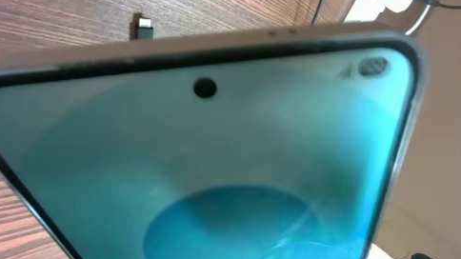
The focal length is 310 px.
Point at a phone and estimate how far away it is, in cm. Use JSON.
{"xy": [196, 153], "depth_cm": 5.7}
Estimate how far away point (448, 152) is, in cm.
77.9
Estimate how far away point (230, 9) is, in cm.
27.5
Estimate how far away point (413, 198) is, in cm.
83.3
